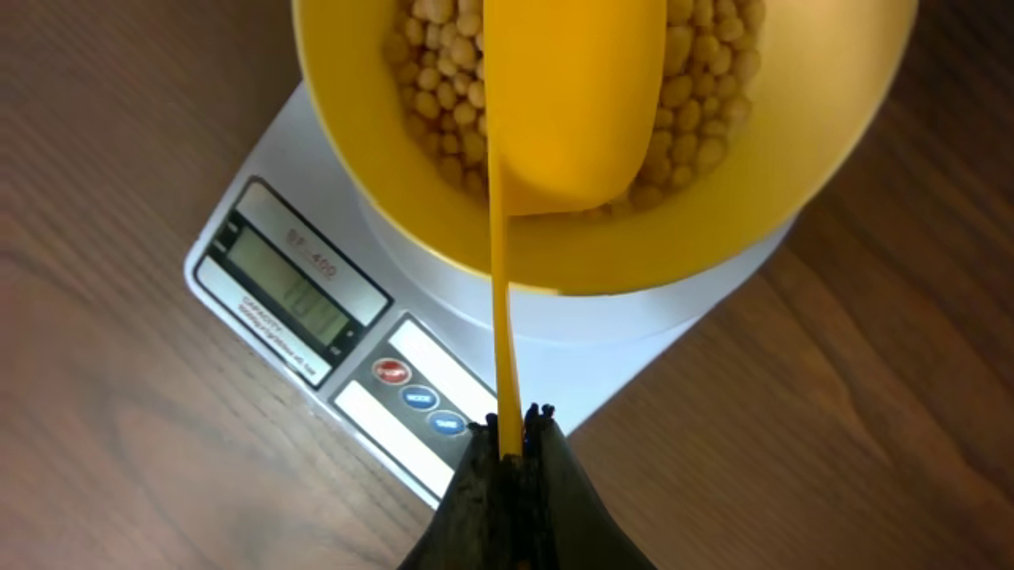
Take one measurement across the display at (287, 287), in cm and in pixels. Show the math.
True size ≈ 5.1 cm
Edges: (236, 241), (337, 332)
Apparent size = √((337 − 236)² + (332 − 241)²) = 136 px
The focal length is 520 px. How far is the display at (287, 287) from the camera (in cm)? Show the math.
Distance = focal length × true size / apparent size = 520 × 5.1 / 136 = 19.5 cm
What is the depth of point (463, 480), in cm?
7.1
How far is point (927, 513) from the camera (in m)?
0.20
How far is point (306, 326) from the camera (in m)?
0.20
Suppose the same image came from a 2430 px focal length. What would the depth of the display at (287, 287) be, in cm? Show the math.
Distance = focal length × true size / apparent size = 2430 × 5.1 / 136 = 91.1 cm
